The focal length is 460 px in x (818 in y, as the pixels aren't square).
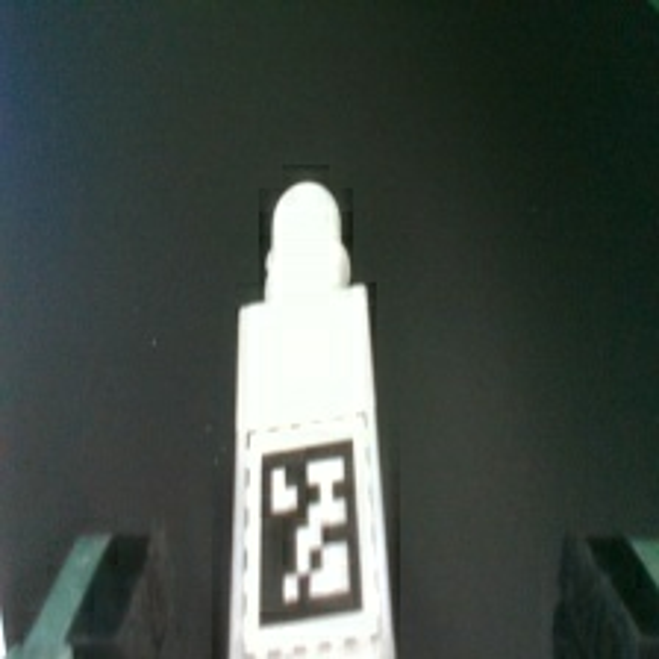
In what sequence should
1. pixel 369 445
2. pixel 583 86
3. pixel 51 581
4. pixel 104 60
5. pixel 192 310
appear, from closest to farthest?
pixel 369 445
pixel 51 581
pixel 192 310
pixel 583 86
pixel 104 60

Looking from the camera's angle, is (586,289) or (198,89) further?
(198,89)

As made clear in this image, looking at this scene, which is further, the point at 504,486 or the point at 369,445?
the point at 504,486

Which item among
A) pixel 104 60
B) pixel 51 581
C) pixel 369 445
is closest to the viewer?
pixel 369 445

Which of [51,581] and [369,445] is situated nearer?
[369,445]

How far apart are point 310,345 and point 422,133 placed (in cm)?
8.3

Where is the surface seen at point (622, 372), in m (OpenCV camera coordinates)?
(0.082, 0.008, 0.133)

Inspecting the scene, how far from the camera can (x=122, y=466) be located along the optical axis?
0.438ft

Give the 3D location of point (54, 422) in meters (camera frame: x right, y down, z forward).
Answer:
(-0.084, 0.016, 0.140)

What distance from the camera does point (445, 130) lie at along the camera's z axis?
0.553 feet

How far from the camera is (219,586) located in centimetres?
12.0

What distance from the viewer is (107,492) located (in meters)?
0.13

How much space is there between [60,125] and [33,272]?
0.138 ft

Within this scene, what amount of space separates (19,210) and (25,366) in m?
0.04

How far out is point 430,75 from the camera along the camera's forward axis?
17.9 cm

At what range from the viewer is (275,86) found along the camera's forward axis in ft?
0.60

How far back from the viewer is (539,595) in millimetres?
114

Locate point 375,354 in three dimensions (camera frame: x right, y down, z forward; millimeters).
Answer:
(12, 5, 140)

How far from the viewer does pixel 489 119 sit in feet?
0.56

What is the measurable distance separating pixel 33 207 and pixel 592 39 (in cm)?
21.3

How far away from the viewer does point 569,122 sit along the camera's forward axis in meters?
0.17

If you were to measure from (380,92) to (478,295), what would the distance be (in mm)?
62

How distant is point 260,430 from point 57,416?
0.08 meters
